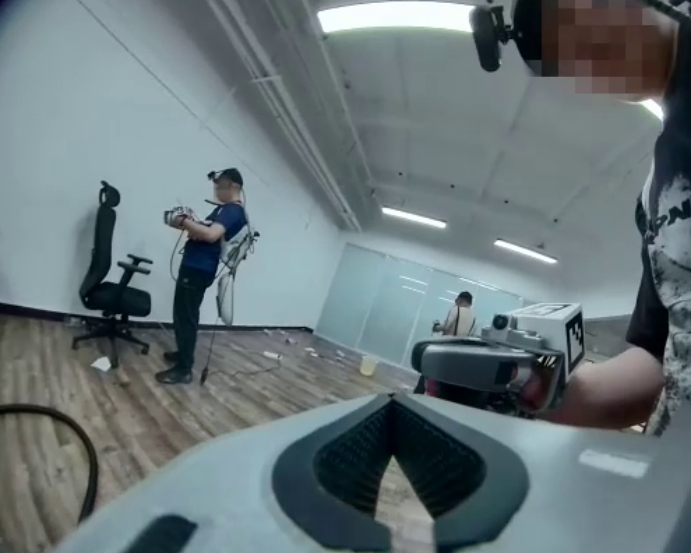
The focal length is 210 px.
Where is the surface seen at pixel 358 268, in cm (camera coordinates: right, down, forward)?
(30.3, -19.2, 516.5)

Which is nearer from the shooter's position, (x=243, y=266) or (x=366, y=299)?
(x=243, y=266)

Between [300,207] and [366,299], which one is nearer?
[300,207]

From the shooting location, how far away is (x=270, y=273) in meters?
3.616

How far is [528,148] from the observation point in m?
2.062

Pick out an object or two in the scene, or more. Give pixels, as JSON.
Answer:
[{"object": "hose", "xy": [32, 408]}]

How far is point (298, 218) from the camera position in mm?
3866

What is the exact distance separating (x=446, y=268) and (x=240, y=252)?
13.987 feet

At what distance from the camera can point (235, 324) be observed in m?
3.170

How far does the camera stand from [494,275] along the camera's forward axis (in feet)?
13.398

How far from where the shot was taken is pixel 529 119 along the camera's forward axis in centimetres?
169.0

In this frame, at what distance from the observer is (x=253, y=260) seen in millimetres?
3212

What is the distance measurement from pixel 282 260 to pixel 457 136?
11.572ft

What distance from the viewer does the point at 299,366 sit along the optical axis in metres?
2.678

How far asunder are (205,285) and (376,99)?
3225mm

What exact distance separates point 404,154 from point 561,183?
2.762m

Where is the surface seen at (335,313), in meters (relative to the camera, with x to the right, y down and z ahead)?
(-0.247, 0.889, 5.064)

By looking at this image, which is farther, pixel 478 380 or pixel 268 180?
pixel 268 180
